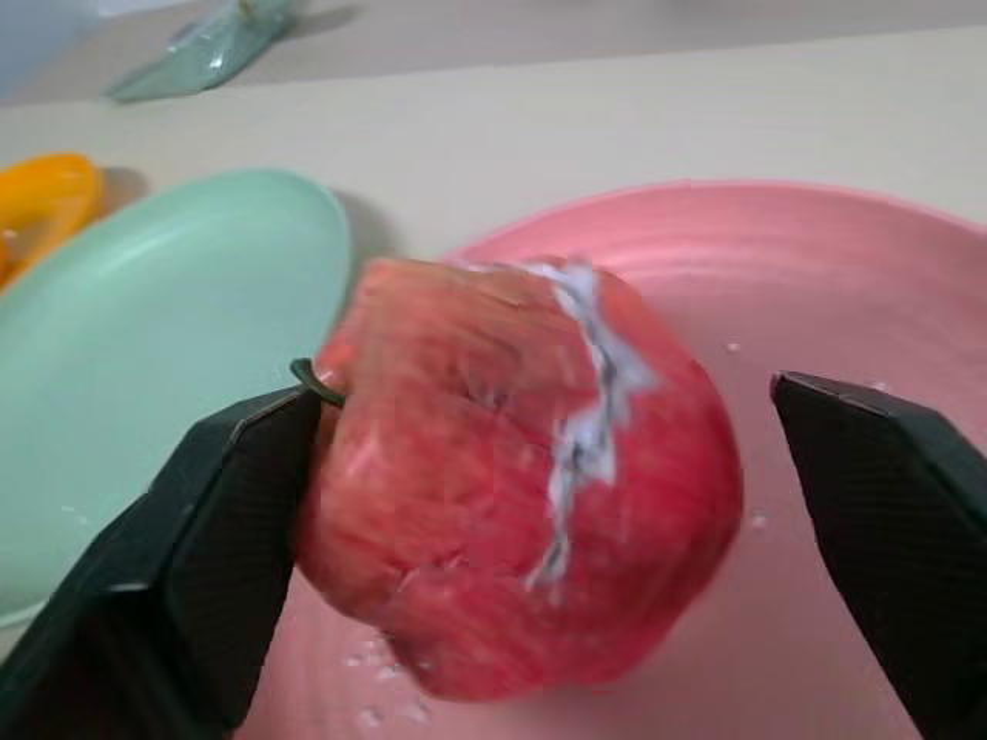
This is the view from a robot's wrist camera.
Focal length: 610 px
Query: narrower than 4 cm, the pink-red apple?
Result: No
Query: Say the depth of the pink-red apple.
Result: The camera is 8.2 cm from the pink-red apple.
